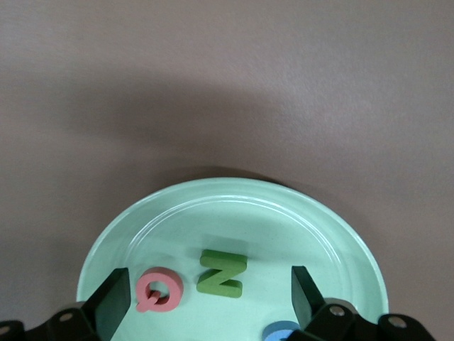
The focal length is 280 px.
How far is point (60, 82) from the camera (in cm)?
16.7
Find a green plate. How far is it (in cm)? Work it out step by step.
Pixel: (262, 220)
Opposite edges: (86, 259), (374, 259)
Size in pixels = 374 - 86 = 288 px
Real size ≈ 17.2 cm
Distance from the camera = focal length * real size / size in pixels = 280 * 17.2 / 288 = 16.7 cm
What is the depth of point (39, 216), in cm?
19.0
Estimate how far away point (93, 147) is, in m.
0.176
